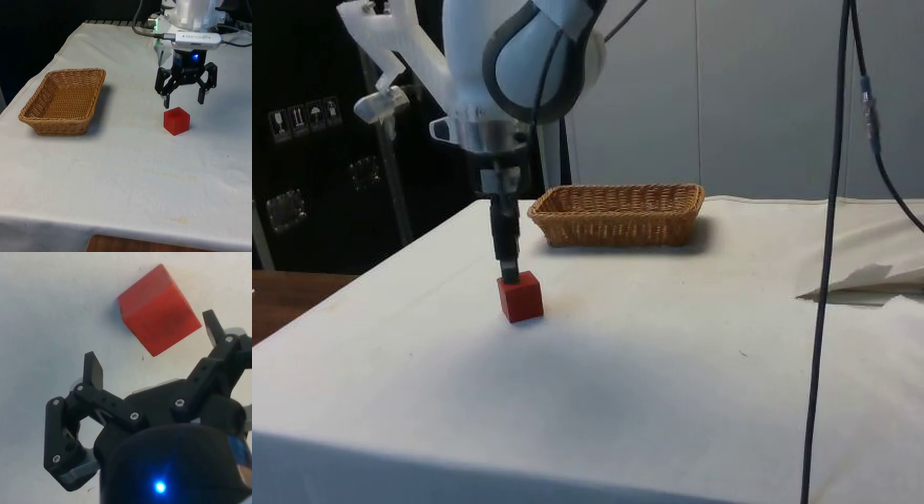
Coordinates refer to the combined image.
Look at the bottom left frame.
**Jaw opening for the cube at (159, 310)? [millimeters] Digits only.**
50

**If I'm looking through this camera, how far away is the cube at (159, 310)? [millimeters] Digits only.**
255

